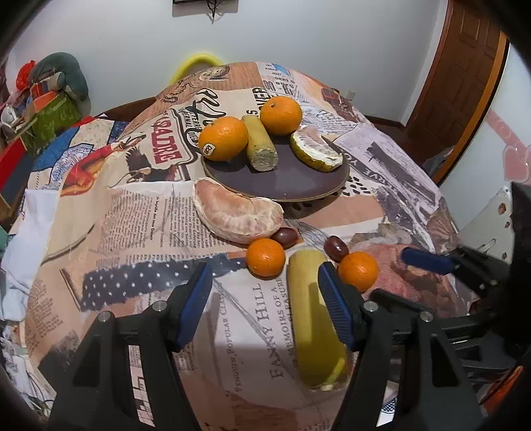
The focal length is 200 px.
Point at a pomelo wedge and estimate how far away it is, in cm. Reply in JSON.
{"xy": [237, 215], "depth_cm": 18.1}
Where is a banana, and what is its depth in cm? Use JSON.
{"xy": [315, 318], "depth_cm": 12.6}
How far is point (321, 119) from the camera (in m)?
0.41
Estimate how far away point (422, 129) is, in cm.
153.0
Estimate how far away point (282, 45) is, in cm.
106.1
